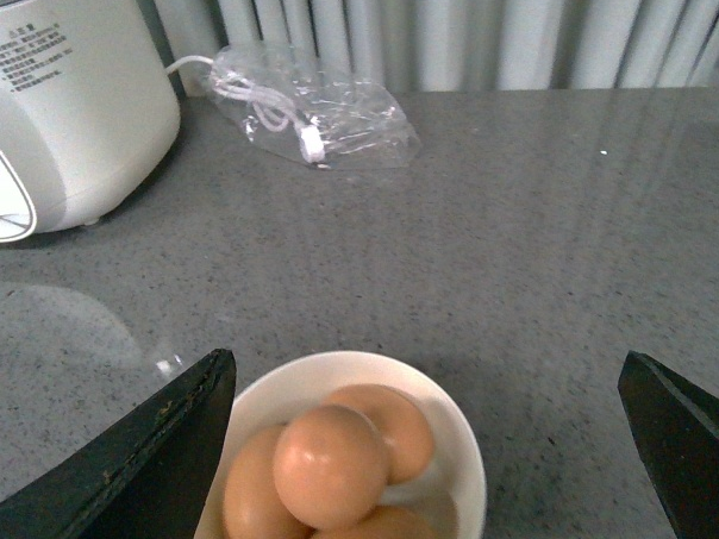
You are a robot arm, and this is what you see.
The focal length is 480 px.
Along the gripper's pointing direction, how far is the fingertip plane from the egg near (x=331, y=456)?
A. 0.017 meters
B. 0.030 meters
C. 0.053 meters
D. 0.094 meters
B.
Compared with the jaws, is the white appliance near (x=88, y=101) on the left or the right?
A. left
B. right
A.
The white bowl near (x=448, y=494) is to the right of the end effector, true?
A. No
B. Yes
B.
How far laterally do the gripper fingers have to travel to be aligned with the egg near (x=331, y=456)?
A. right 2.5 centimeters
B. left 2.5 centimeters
B.
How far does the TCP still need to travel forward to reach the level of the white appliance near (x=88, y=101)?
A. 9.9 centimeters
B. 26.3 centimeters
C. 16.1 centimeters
B.
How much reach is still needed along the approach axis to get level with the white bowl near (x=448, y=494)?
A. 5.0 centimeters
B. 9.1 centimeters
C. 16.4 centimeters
A.
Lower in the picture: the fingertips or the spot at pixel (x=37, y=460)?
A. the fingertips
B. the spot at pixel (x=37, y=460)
B.
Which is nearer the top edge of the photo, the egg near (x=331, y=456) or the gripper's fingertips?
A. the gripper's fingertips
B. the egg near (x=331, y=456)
A.
